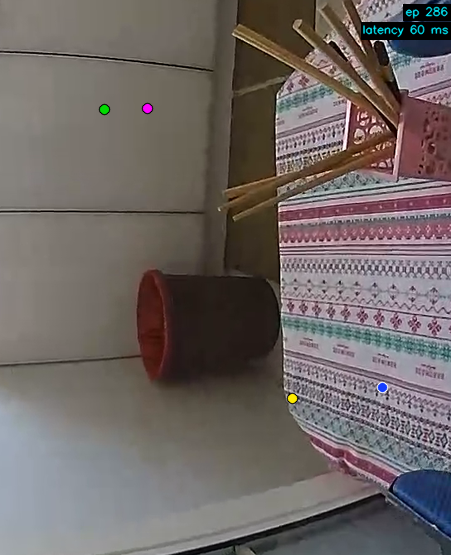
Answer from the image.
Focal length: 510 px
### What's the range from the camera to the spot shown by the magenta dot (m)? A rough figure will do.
1.30

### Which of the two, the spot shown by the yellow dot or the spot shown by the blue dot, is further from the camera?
spot shown by the yellow dot

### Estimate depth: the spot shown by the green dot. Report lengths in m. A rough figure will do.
1.25

